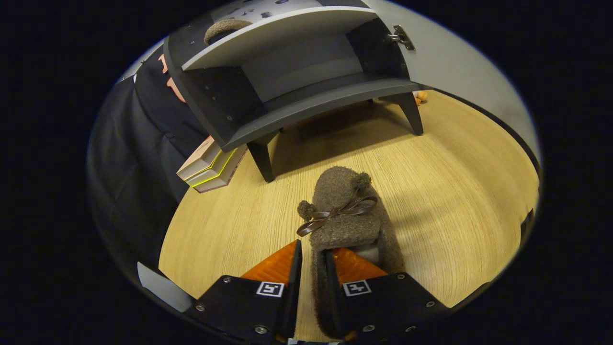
From the lens, point column 268, row 240 is about 20.3 cm away.
Out of point column 315, row 145 and point column 334, row 164, closest to the camera is point column 334, row 164.
Point column 204, row 258 sits 21.2 cm from the camera.
Point column 285, row 204 has a depth from the camera of 24.2 cm.
Of point column 342, row 122 and point column 229, row 257, nearest the camera position is point column 229, row 257.
